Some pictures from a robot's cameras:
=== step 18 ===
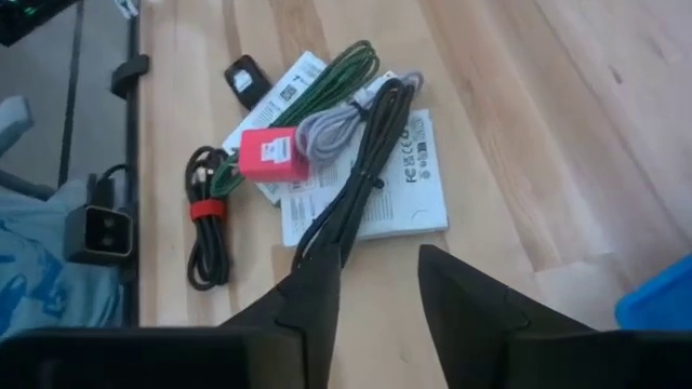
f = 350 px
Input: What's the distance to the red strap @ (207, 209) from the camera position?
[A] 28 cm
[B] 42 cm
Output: [A]
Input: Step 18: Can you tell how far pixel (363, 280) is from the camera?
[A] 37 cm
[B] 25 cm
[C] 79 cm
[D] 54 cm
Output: [B]
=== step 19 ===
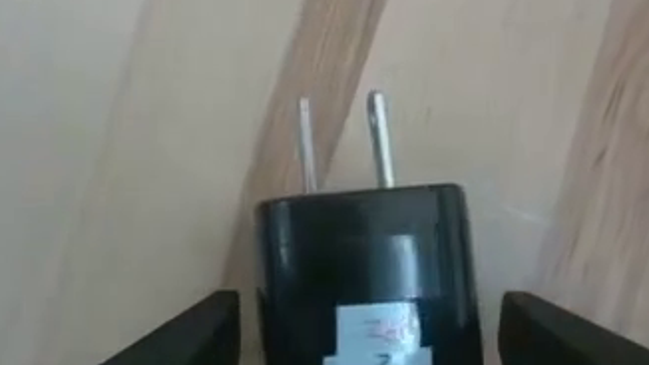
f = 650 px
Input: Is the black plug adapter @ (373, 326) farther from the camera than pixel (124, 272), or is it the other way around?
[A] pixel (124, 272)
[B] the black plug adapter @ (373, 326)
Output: [A]
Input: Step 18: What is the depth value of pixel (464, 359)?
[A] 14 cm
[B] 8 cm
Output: [B]
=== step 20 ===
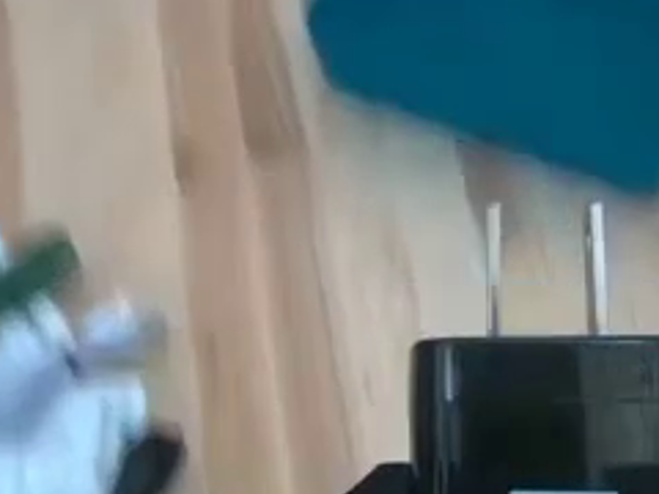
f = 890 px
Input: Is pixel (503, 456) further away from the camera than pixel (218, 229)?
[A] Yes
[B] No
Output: [B]
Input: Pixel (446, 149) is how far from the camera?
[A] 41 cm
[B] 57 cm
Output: [B]
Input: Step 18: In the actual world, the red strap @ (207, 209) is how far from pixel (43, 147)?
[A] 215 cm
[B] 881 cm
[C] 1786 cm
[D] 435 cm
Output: [A]
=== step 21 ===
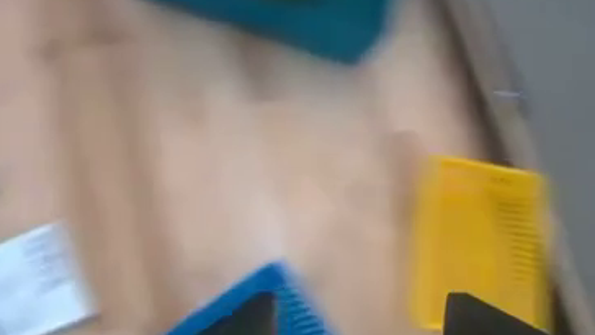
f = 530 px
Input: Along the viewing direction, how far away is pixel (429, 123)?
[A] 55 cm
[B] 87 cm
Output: [A]
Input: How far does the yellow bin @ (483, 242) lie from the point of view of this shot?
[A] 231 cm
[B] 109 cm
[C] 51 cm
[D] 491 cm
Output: [C]
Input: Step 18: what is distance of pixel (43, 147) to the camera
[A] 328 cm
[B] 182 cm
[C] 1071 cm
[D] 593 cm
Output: [B]
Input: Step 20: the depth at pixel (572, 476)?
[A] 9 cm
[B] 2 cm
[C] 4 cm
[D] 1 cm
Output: [A]
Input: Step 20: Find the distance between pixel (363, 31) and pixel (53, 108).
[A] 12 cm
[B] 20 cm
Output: [B]
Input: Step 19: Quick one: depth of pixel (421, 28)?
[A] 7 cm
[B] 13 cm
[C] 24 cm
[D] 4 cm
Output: [B]
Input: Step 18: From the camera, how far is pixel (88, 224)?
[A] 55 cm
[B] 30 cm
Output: [B]
